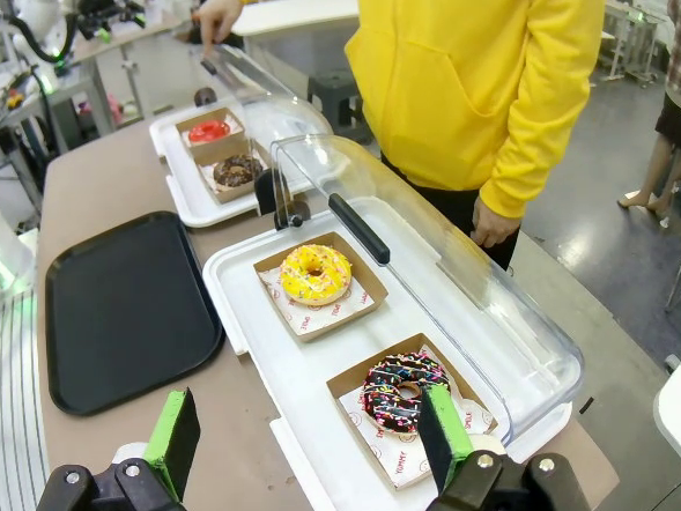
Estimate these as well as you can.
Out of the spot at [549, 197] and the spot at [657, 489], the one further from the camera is the spot at [549, 197].
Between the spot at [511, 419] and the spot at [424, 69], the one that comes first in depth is the spot at [511, 419].
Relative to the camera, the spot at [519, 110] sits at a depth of 49 cm.
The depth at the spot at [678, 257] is 164 cm.
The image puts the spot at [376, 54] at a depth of 61 cm.
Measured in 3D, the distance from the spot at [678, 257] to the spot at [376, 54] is 197 cm.
